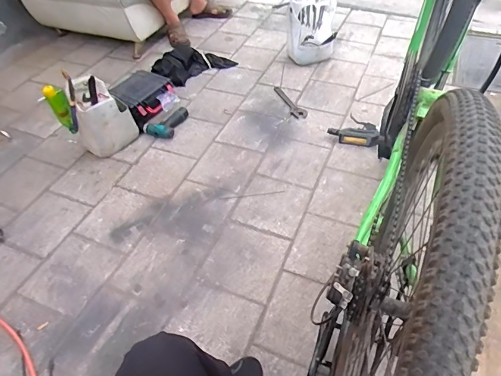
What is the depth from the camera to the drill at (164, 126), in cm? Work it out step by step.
Edge pixels: (144, 132), (187, 110)
Actual span across the view ≈ 22.2 cm
Span in the image = √((187 − 144)² + (132 − 110)²) = 48 px
Focal length ≈ 360 px
Distance = focal length × actual span ÷ span in the image = 360 × 22.2 ÷ 48 = 166.5 cm
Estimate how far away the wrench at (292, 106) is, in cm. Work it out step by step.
Edge pixels: (273, 88), (306, 117)
Actual span across the view ≈ 21.1 cm
Span in the image = √((306 − 273)² + (117 − 88)²) = 44 px
Distance = focal length × actual span ÷ span in the image = 360 × 21.1 ÷ 44 = 172.6 cm
